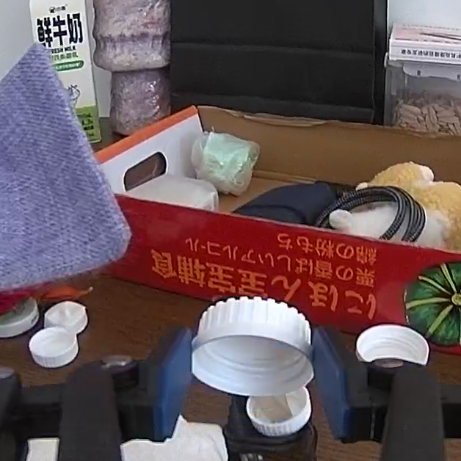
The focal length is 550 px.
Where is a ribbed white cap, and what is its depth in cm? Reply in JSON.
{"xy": [266, 409], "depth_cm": 24.7}
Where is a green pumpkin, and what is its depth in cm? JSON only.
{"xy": [454, 300], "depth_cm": 29.2}
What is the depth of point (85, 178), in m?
0.21
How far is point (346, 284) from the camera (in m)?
0.32
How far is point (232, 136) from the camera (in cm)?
53.2
